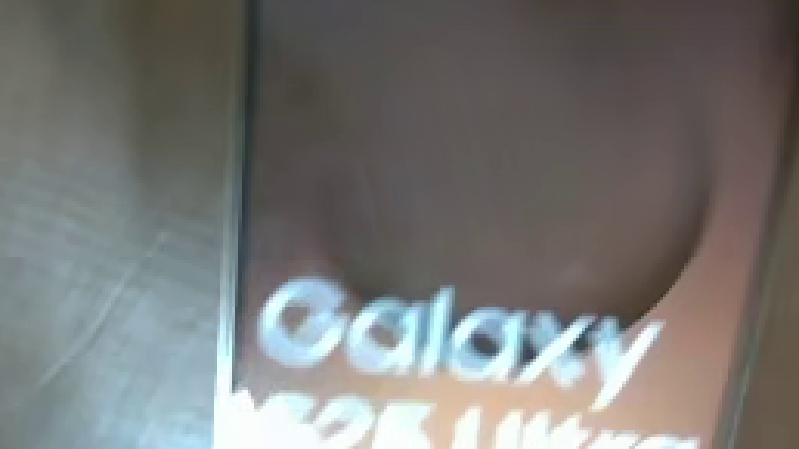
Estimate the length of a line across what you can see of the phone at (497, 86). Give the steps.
Real size ≈ 7.8 cm
Edges: (247, 70), (797, 107)
Size in the image = sqrt((797 - 247)^2 + (107 - 70)^2) = 551 px
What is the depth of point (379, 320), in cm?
14.7
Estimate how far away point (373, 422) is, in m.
0.152
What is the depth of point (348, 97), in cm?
13.8
